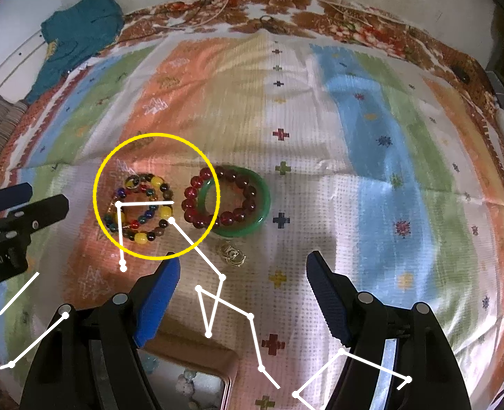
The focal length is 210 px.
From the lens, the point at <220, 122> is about 25.5 cm away.
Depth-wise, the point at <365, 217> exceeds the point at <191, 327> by 3.7 cm.
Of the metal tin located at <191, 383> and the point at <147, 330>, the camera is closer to the point at <147, 330>.
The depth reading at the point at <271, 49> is 33.8 cm.
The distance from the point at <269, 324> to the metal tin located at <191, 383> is 9.1 cm.
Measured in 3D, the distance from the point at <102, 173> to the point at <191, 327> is 21.1 cm.
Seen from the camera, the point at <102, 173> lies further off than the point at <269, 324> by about 6.3 cm.
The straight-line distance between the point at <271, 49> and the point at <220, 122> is 23.2 cm.
